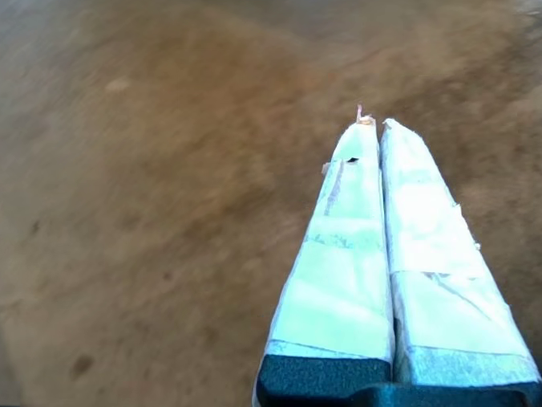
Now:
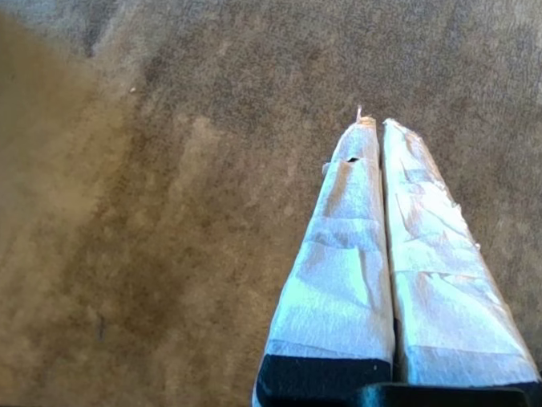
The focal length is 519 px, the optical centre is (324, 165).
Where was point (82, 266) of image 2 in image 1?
[178, 269]
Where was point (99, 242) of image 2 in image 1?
[195, 247]
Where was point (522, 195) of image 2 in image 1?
out of view
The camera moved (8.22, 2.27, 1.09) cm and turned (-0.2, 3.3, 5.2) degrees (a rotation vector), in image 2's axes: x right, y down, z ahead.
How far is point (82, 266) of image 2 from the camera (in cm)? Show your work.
Match in image 1: (178, 269)
Lens distortion: small
Corrected for the turn = (178, 269) rotated by (0.2, -3.3, -5.2) degrees = (156, 283)
Parallax in x = 156 − 82 = 74 px
Pixels from centre = 156 − 324 = -168 px
Depth = (focal length × move right − pixels from centre × move ahead) / parallax = (519 × 8.22 − (-168) × 1.09) / 74 = (4266.18 − (-183.12)) / 74 = 4449.3 / 74 = 60.1 cm
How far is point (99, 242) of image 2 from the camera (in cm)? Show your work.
Match in image 1: (195, 247)
Lens distortion: small
Corrected for the turn = (195, 247) rotated by (0.2, -3.3, -5.2) degrees = (171, 259)
Parallax in x = 171 − 99 = 72 px
Pixels from centre = 171 − 324 = -153 px
Depth = (focal length × move right − pixels from centre × move ahead) / parallax = (519 × 8.22 − (-153) × 1.09) / 72 = (4266.18 − (-166.77)) / 72 = 4432.95 / 72 = 61.6 cm
